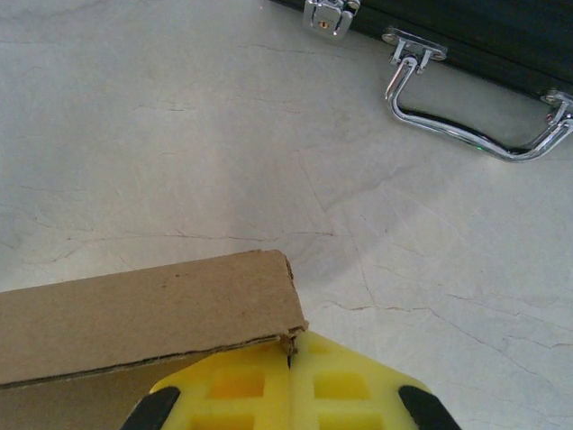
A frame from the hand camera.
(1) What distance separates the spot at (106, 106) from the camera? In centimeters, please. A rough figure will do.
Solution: 22 cm
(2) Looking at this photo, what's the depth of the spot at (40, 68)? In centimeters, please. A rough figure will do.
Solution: 22 cm
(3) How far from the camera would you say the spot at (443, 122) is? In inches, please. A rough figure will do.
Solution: 8 in
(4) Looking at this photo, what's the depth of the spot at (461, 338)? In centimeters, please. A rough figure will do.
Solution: 24 cm
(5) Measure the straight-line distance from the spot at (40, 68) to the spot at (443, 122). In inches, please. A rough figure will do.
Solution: 10 in
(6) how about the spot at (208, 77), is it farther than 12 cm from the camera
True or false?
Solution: True
